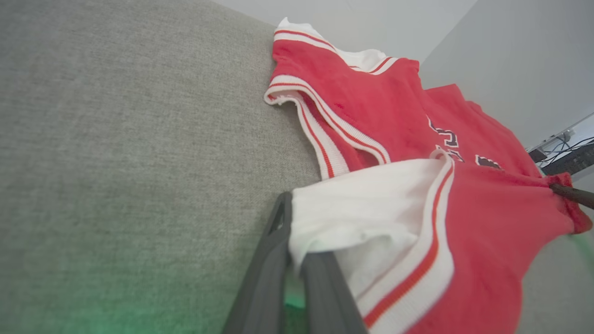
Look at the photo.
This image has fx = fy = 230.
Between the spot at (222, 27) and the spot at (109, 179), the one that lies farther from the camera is the spot at (222, 27).
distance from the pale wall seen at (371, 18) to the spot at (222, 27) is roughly 42 cm
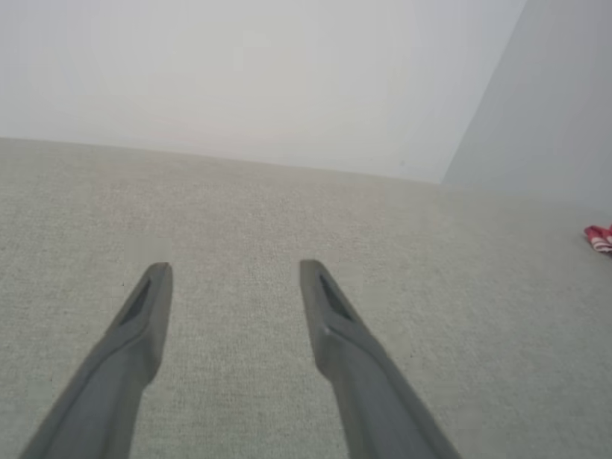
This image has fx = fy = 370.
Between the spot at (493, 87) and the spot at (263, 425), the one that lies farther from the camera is the spot at (493, 87).
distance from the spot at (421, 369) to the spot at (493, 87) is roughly 62 cm
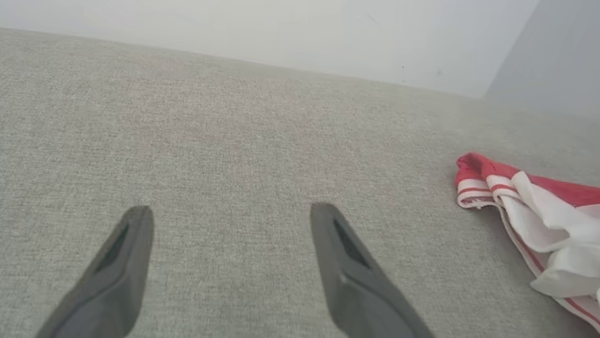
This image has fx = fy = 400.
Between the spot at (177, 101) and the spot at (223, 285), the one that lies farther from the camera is the spot at (177, 101).
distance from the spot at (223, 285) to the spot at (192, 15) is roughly 46 cm
